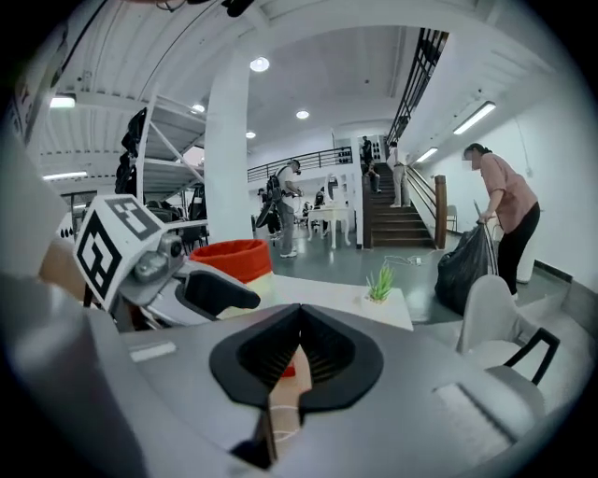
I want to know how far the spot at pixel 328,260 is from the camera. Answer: 7.0 ft
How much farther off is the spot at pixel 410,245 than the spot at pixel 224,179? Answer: 4.5 ft
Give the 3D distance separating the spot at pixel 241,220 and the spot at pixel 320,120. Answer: 22.4 ft
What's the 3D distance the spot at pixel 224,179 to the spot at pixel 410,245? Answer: 9.6 ft
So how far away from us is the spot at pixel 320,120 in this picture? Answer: 17.6 ft
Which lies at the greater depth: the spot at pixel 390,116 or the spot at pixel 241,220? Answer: The spot at pixel 390,116
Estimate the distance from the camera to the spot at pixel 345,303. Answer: 1.2 ft
